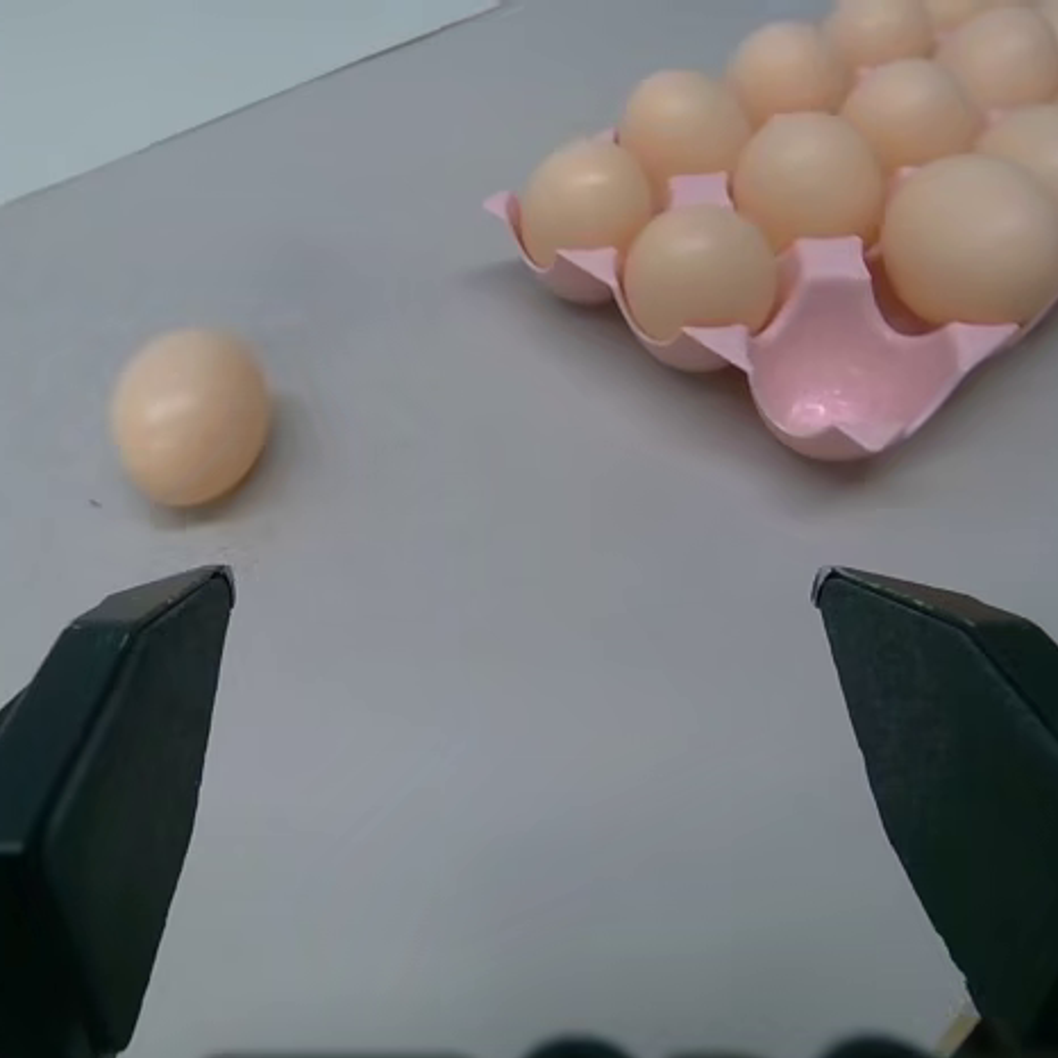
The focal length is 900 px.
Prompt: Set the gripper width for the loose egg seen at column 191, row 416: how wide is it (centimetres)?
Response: ~3.9 cm

